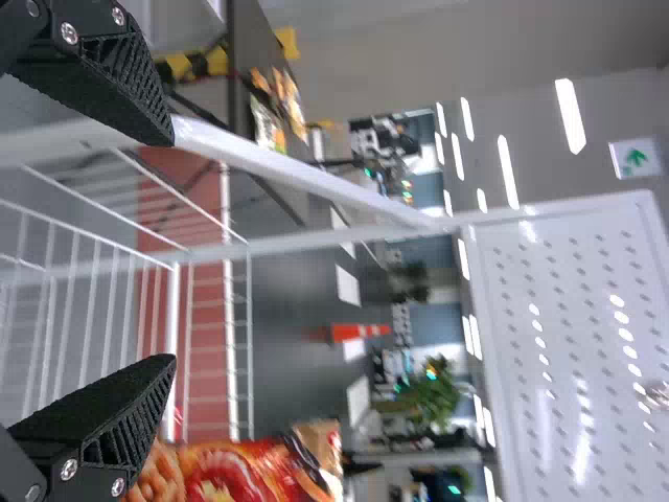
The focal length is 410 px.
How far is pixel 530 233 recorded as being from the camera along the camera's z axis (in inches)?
14.98

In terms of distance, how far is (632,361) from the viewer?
0.341 m

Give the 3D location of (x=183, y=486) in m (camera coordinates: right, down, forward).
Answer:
(-0.132, 0.203, 0.346)

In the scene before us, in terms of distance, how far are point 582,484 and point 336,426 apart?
0.210m

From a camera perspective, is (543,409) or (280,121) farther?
(280,121)

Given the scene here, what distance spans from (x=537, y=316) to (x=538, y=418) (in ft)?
0.285

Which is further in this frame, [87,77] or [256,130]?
[256,130]

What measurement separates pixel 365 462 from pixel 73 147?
3.748 metres

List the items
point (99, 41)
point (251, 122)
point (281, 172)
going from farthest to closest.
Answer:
1. point (251, 122)
2. point (281, 172)
3. point (99, 41)

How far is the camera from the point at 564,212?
0.376m

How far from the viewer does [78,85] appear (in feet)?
0.352

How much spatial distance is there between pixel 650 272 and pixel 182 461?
0.437 metres

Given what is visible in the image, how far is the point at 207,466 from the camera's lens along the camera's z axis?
350 mm

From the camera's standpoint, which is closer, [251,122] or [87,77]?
[87,77]

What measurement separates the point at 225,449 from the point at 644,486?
1.118 feet

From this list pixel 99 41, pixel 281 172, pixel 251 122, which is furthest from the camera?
pixel 251 122

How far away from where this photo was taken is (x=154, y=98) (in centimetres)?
12.7

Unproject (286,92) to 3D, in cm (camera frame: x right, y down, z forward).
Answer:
(-20.7, -62.2, 163.3)

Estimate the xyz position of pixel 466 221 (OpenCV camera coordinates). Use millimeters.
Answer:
(122, -26, 394)

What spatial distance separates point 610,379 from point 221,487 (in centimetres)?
33.7

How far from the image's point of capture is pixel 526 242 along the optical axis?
14.96 inches

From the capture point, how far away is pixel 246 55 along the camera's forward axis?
131.5cm

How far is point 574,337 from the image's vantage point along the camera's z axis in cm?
35.5
